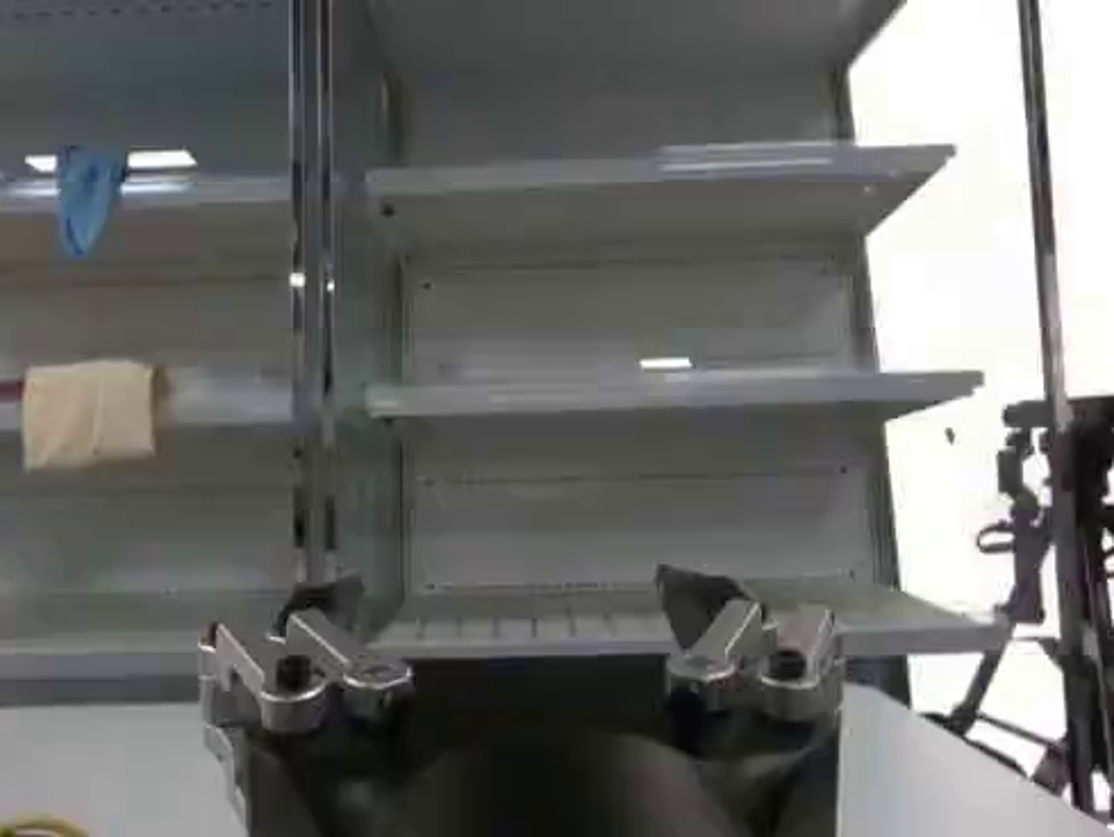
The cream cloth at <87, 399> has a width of 19.4 centimetres.
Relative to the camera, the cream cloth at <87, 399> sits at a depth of 111.0 centimetres.
